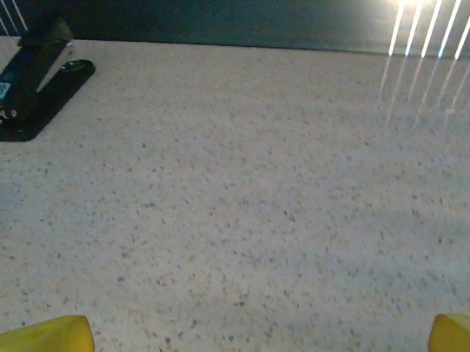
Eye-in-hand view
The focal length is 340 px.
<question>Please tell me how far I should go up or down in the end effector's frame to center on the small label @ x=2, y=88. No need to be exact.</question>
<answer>Up 4 cm.</answer>
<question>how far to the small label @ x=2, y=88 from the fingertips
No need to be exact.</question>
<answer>About 33 cm.</answer>
